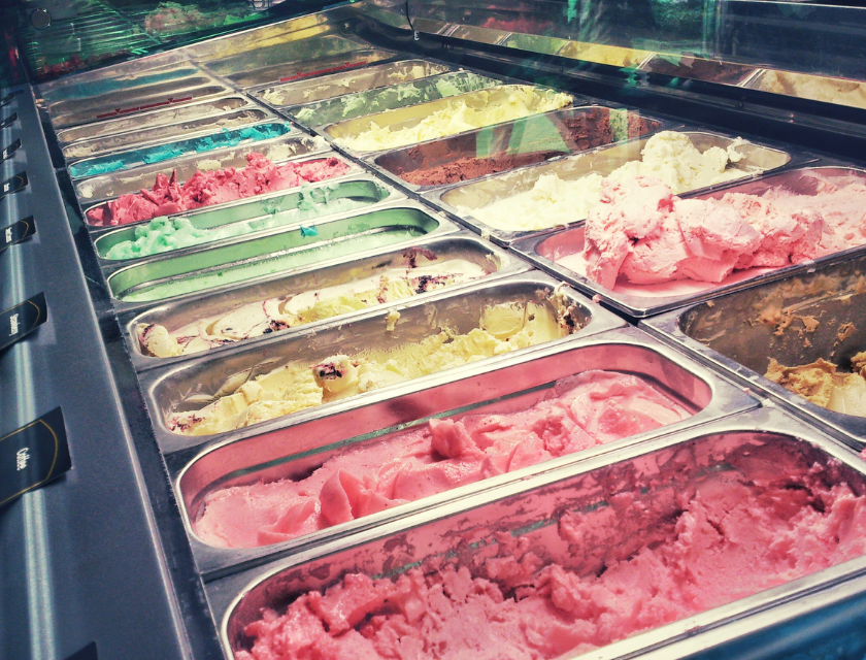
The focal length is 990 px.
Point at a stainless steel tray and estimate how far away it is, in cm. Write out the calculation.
Location: (439, 405)
Opposite edges: (179, 500), (753, 397)
Apparent size = sqrt((753 - 179)^2 + (500 - 397)^2) = 583 px
Real size: about 32.3 cm
Depth = focal length * real size / apparent size = 990 * 32.3 / 583 = 54.8 cm
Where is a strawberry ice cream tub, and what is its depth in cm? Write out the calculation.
Location: (428, 448)
Opposite edges: (185, 518), (754, 398)
Apparent size = sqrt((754 - 185)^2 + (518 - 398)^2) = 582 px
Real size: about 31.7 cm
Depth = focal length * real size / apparent size = 990 * 31.7 / 582 = 53.9 cm
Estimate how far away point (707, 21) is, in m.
0.794
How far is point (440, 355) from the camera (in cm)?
65.8
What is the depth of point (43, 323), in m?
0.598
